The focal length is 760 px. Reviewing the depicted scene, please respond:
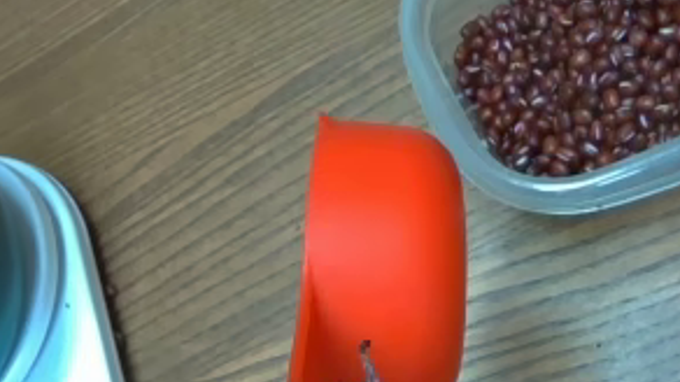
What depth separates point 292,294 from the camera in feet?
1.107

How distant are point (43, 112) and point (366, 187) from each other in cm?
34.3

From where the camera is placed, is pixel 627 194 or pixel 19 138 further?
pixel 19 138

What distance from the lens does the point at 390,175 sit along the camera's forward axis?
130 millimetres

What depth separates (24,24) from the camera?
1.470 feet

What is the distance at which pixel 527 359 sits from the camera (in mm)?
296

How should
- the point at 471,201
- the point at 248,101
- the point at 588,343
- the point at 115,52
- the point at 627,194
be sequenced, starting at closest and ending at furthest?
1. the point at 627,194
2. the point at 588,343
3. the point at 471,201
4. the point at 248,101
5. the point at 115,52

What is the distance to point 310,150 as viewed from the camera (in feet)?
1.164

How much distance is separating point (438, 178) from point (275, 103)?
9.58 inches

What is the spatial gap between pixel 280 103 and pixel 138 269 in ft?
0.349

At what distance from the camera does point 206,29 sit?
1.305 ft

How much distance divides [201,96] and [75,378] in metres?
0.148

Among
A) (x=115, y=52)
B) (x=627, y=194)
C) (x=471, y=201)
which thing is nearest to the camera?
(x=627, y=194)

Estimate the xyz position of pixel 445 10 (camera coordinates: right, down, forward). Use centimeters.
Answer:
(4.0, -6.9, 28.8)

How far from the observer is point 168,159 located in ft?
1.251

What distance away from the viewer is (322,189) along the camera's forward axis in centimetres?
12.8

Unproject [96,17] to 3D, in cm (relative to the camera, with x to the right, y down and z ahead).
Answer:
(-14.0, -10.0, 42.9)

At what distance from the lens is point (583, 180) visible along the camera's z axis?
233mm

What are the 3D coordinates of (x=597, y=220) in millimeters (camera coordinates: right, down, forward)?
(101, 11, 301)

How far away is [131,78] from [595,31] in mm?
245

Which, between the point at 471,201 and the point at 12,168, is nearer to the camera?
the point at 471,201

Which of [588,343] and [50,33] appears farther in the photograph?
[50,33]

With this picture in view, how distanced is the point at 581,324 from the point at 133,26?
280 mm
